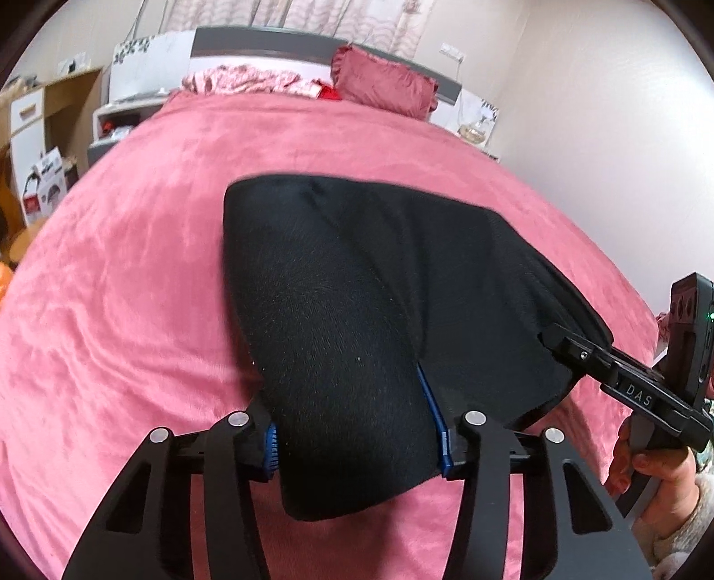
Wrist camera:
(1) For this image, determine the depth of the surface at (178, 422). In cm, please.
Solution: 12.5 centimetres
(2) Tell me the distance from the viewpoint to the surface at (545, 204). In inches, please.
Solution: 35.5 inches
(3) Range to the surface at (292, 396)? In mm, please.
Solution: 86 millimetres
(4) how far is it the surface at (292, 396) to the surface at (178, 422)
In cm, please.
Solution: 10.2 centimetres
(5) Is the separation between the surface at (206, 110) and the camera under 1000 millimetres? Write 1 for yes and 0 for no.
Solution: 1
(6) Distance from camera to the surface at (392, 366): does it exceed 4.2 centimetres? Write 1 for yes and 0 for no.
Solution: 1
